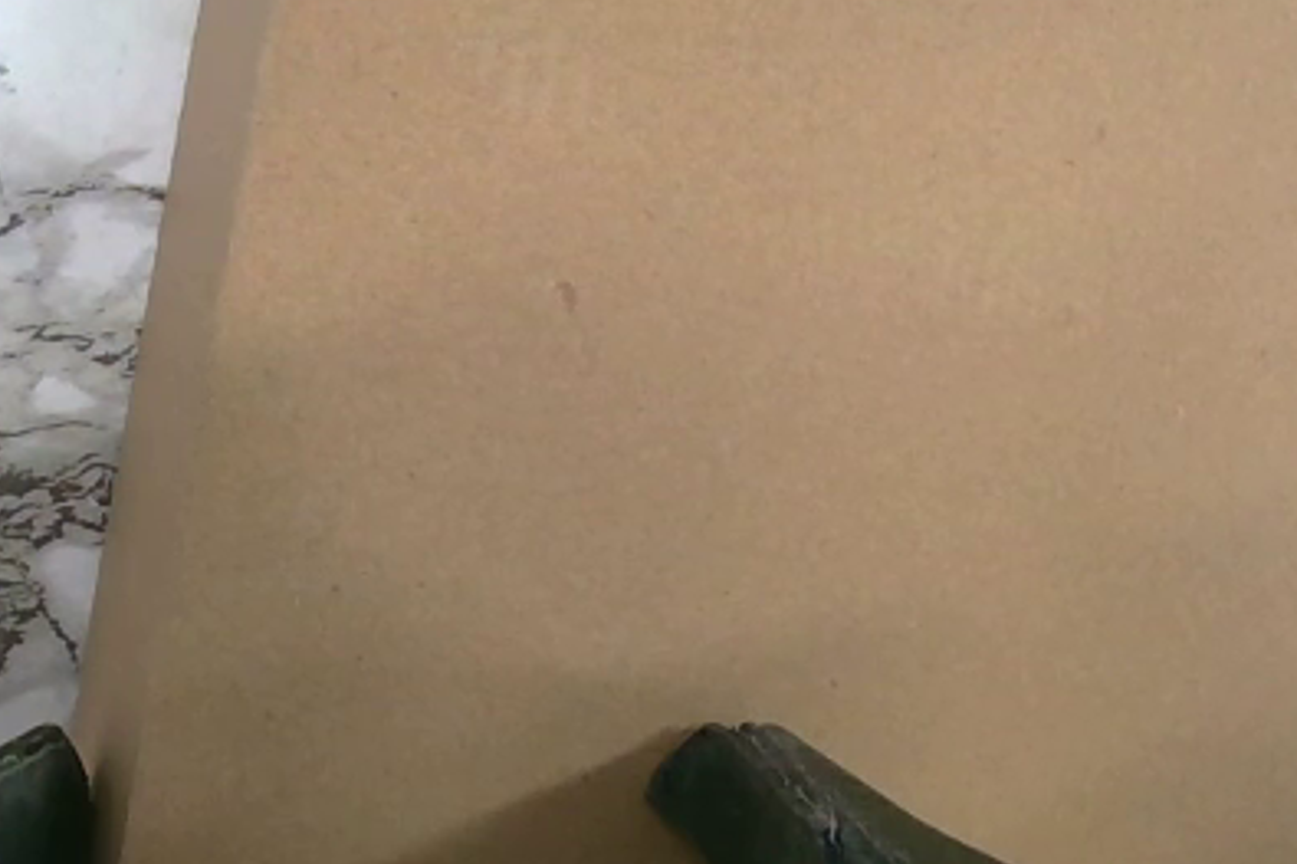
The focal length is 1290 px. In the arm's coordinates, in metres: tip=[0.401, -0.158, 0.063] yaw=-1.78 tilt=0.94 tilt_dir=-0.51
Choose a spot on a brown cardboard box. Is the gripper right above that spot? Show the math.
Brown cardboard box: at (789, 257)
Spot straight below the gripper: (399, 755)
Error right in the image ≈ 0.041 m
Error up in the image ≈ 0.057 m
Image right, in the arm's axes = (cos(yaw), sin(yaw)) = (cos(-1.78), sin(-1.78)) = (-0.208, -0.978)
Image up, in the arm's axes = (-sin(yaw), cos(yaw)) = (0.978, -0.208)
Move = error right × image right + error up × image up = 0.041 × (-0.208, -0.978) + 0.057 × (0.978, -0.208) = (0.047, -0.052) m
Goal = tip + move = (0.401, -0.158) + (0.047, -0.052) = (0.448, -0.210) m
Length of the move = √(0.047² + (-0.052)²) = 0.070 m
Lined up (within 0.02 m)? 0.070 ≥ 0.02, so no
